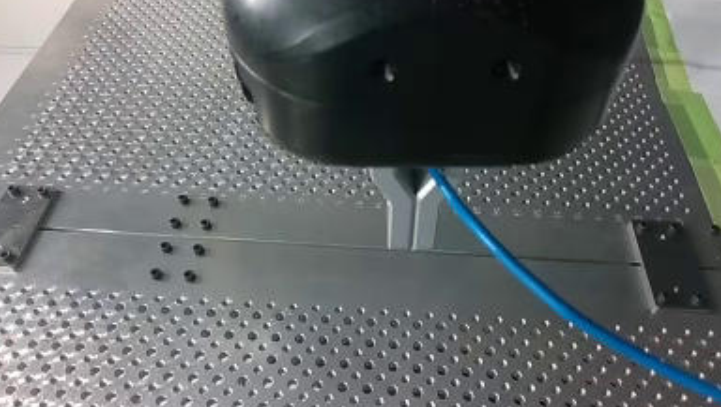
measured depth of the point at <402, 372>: 0.461 metres
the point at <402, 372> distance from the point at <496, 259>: 0.146 metres
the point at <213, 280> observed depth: 0.517 metres
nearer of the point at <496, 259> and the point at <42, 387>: the point at <42, 387>
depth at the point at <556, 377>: 0.459 metres
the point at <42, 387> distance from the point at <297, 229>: 0.247 metres
